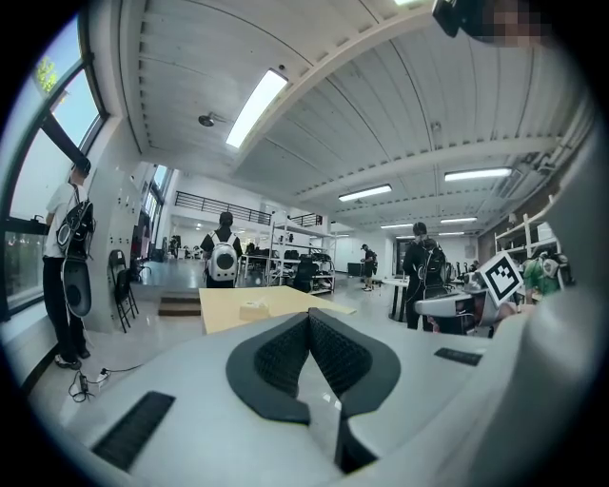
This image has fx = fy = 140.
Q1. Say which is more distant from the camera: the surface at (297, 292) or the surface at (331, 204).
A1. For the surface at (297, 292) versus the surface at (331, 204), the deeper object is the surface at (331, 204).

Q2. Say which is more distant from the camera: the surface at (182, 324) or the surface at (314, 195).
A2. For the surface at (182, 324) versus the surface at (314, 195), the deeper object is the surface at (314, 195).

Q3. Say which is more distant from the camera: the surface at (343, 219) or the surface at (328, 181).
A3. For the surface at (343, 219) versus the surface at (328, 181), the deeper object is the surface at (343, 219).

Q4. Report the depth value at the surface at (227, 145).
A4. The depth at the surface at (227, 145) is 1.99m.

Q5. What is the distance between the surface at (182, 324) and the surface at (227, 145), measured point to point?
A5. Between the surface at (182, 324) and the surface at (227, 145), the distance is 2.93m.

